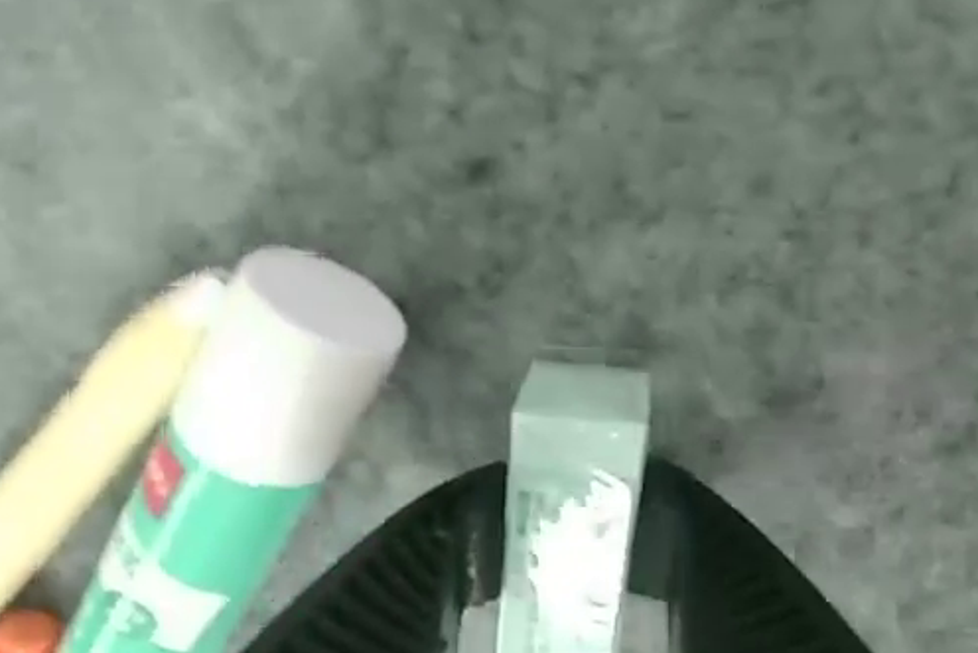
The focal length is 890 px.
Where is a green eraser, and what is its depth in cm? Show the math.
Location: (564, 586)
Edge pixels: (504, 575), (626, 585)
Size in pixels = sqrt((626 - 504)^2 + (585 - 575)^2) = 122 px
True size ≈ 1.6 cm
Depth = focal length * true size / size in pixels = 890 * 1.6 / 122 = 11.7 cm
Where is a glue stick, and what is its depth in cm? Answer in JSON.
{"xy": [219, 488], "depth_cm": 11.3}
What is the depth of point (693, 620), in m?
0.10
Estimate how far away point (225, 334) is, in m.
0.11
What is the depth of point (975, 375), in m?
0.12
